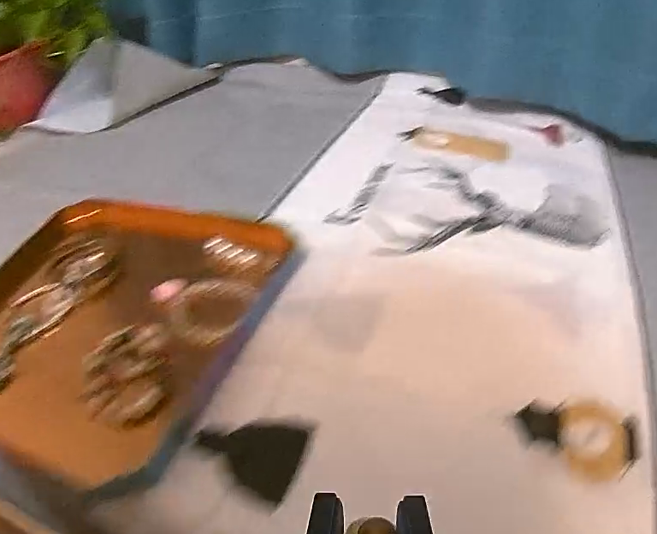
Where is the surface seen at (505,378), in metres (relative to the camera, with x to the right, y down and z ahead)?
(0.108, 0.066, 0.303)

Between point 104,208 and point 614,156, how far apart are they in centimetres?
58.6

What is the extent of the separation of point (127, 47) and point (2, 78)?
200 mm

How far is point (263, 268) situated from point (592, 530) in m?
0.28

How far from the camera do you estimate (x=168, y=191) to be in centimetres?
51.4

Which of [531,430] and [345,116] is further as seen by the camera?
[345,116]

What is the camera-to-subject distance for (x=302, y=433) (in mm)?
277

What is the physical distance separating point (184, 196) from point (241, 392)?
264mm

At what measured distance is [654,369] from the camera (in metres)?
0.30

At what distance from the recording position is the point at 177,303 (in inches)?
14.50

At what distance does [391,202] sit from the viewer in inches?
18.69

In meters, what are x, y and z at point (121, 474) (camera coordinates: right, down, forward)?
(-0.106, 0.100, 0.237)

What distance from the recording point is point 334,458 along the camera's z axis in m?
0.26

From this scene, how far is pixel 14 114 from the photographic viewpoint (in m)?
0.70

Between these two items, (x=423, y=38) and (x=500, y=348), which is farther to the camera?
(x=423, y=38)

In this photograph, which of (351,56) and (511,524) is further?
(351,56)

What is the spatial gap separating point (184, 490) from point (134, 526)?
34 millimetres

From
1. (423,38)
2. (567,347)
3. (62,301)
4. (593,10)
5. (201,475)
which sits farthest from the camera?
(423,38)

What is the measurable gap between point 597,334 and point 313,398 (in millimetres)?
203

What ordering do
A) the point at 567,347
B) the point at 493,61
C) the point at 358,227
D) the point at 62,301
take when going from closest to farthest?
the point at 567,347 < the point at 62,301 < the point at 358,227 < the point at 493,61

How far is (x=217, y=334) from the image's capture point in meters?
0.34

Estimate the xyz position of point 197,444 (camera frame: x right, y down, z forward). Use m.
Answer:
(-0.073, 0.095, 0.271)

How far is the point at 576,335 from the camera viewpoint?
332mm
